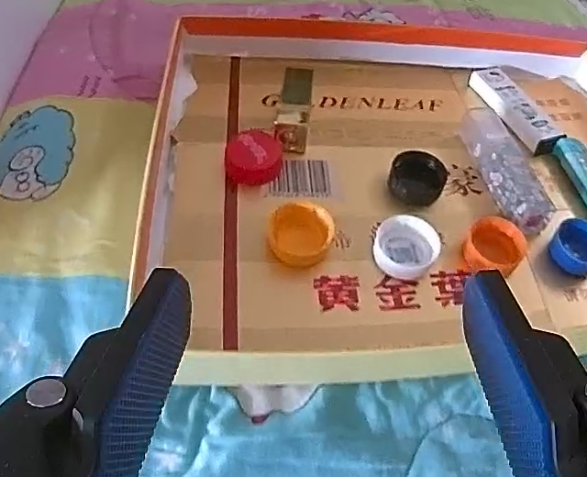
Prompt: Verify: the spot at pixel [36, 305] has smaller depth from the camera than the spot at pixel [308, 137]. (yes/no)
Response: Yes.

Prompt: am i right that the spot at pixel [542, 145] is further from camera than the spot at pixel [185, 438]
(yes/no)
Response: Yes.

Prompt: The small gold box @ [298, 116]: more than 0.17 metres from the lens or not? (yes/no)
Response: Yes.

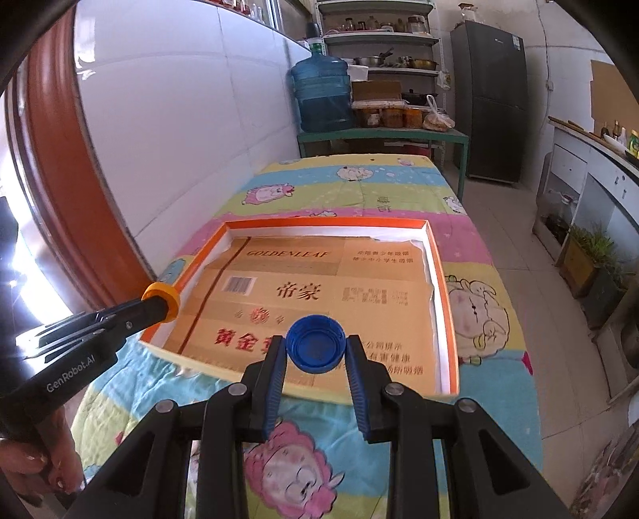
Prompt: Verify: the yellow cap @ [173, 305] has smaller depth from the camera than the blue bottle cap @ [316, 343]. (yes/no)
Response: No.

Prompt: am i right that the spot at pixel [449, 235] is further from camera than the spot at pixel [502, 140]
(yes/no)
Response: No.

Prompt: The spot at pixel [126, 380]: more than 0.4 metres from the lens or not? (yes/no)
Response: No.

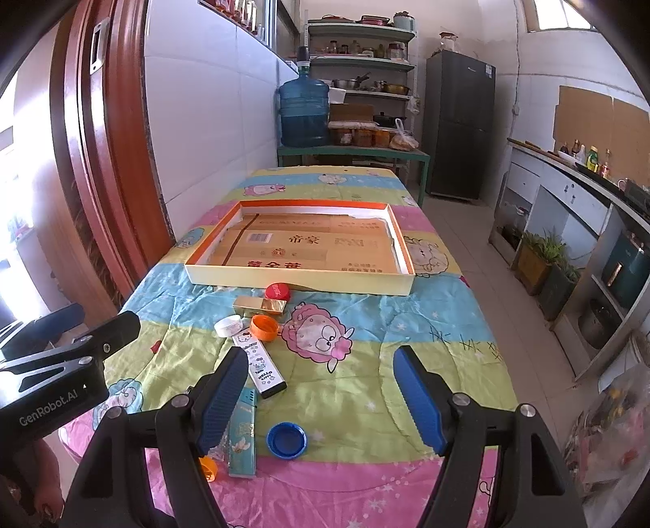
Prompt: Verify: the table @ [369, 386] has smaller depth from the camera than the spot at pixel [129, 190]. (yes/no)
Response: Yes.

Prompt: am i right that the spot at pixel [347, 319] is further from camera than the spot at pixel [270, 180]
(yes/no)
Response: No.

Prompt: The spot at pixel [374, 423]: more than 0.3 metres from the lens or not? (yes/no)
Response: No.

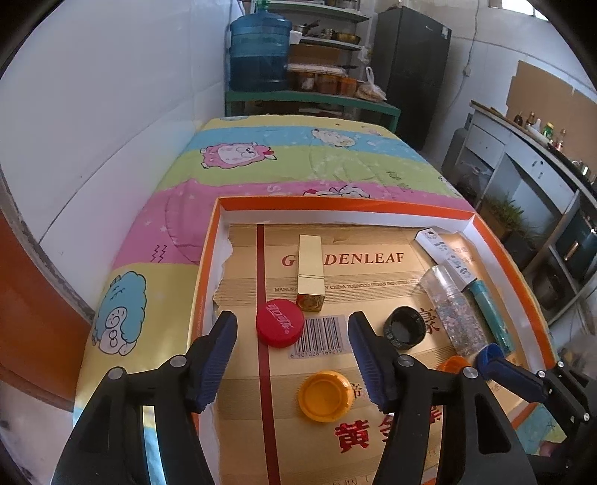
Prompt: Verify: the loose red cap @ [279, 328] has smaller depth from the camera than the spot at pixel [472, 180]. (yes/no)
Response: Yes.

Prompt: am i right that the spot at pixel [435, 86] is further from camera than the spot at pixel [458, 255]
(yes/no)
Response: Yes.

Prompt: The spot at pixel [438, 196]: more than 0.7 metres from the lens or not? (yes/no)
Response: No.

